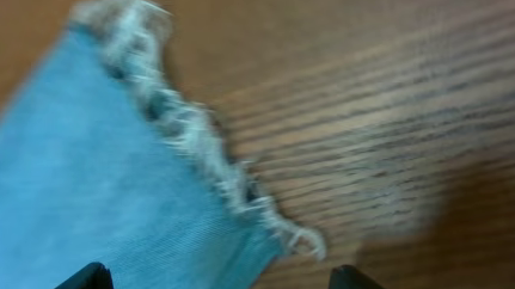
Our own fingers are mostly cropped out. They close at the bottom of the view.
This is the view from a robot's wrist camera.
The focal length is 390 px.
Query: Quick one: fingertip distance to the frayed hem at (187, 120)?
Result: The frayed hem at (187, 120) is 8.0 centimetres away.
